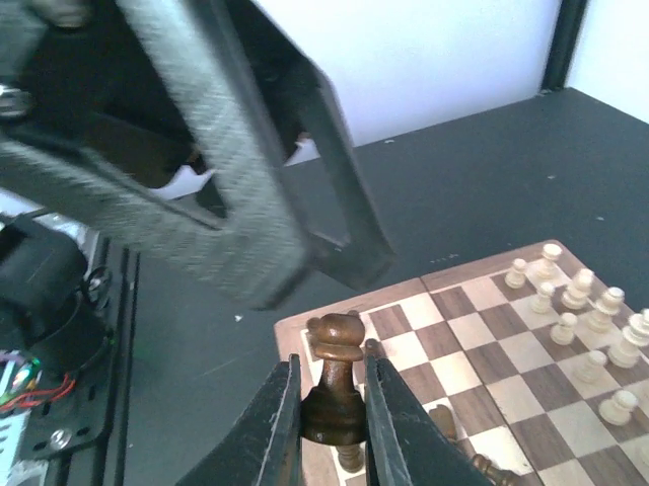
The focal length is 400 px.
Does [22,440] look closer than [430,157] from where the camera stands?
Yes

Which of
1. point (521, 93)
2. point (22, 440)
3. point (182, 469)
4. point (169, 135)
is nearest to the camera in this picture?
point (169, 135)

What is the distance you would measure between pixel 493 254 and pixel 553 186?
0.470 ft

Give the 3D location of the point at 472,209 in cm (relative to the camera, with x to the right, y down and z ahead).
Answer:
(18.0, -4.2, 46.9)

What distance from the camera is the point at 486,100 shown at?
2.324 feet

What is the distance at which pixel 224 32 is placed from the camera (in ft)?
0.23

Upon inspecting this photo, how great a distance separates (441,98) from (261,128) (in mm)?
690

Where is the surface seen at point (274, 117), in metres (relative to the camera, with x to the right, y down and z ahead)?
(-0.016, -0.044, 0.137)

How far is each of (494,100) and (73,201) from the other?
2.538 ft

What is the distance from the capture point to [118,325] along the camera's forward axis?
413 mm

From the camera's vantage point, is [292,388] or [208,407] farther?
[208,407]

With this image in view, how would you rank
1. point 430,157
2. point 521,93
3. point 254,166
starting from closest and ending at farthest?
point 254,166 → point 430,157 → point 521,93

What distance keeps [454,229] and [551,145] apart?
22.3 centimetres

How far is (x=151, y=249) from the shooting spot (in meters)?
0.07

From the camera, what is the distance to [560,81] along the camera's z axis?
69.1cm

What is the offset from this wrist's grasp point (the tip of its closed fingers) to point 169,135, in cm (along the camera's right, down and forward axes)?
(-5.1, -6.8, 3.1)

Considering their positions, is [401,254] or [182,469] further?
[401,254]

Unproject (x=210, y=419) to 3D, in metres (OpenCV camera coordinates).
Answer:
(-0.092, 0.147, 0.331)

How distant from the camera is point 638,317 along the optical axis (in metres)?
0.27

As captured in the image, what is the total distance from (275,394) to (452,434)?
0.23m

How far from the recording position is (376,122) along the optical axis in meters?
0.68

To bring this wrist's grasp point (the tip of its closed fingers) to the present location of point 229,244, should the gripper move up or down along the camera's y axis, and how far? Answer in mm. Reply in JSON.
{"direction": "up", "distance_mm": 33}

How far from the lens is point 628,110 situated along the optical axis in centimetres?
61.5

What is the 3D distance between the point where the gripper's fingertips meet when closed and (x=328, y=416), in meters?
0.01

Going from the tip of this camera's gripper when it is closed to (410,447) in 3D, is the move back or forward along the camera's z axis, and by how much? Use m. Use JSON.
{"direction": "back", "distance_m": 0.040}

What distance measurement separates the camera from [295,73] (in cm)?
13.5

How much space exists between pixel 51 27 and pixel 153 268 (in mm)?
438
